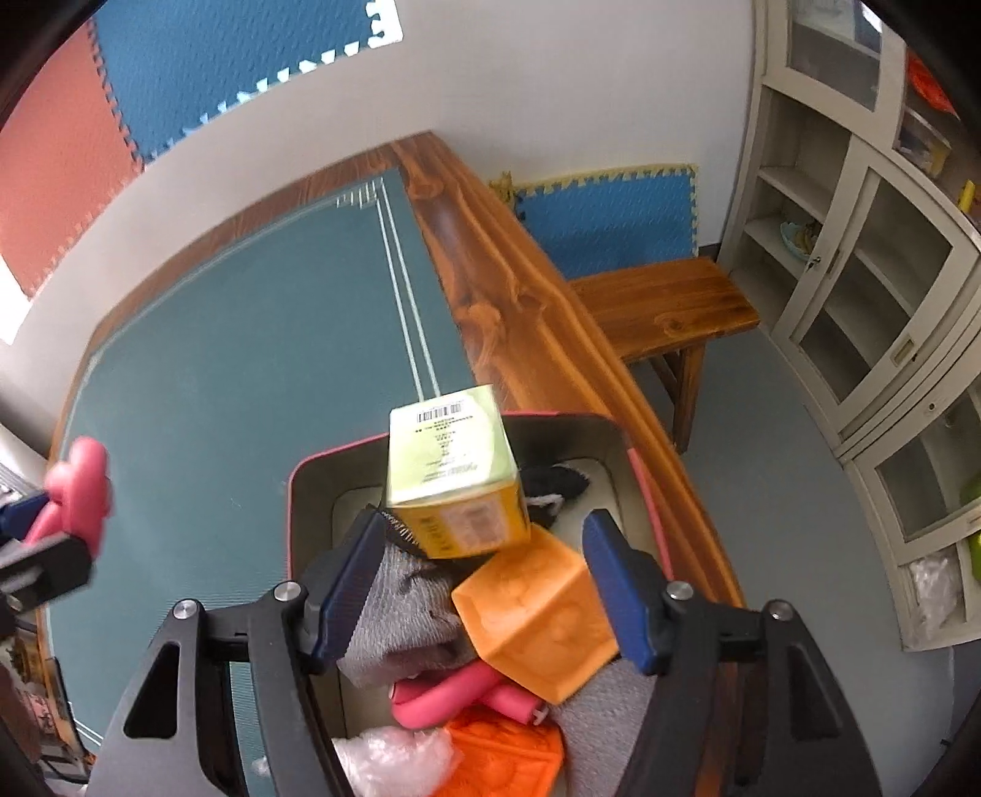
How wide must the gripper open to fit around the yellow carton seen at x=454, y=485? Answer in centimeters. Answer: 4.5 centimeters
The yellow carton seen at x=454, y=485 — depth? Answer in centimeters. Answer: 12.3 centimeters
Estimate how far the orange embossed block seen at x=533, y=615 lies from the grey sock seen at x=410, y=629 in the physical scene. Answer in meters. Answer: 0.054 meters
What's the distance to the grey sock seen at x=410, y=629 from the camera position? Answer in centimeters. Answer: 13.7 centimeters
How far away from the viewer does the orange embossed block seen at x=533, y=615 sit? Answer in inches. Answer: 4.7 inches
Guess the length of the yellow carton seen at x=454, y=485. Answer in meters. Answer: 0.064 meters
